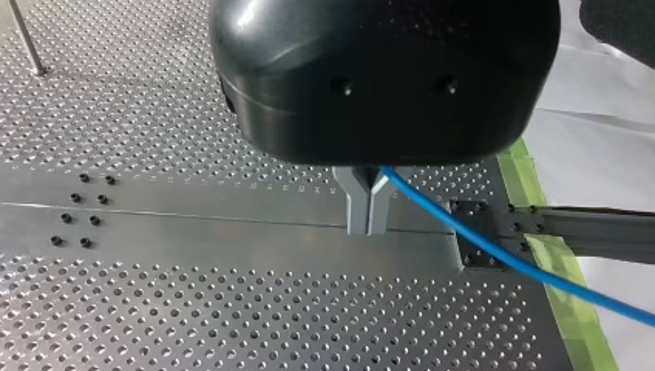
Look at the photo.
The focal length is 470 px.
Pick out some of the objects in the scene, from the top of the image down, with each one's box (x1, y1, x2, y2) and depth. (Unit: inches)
metal rod: [8, 0, 45, 76]; 26.1 in
green tape: [497, 139, 618, 371]; 20.3 in
black metal bracket: [450, 201, 504, 271]; 23.2 in

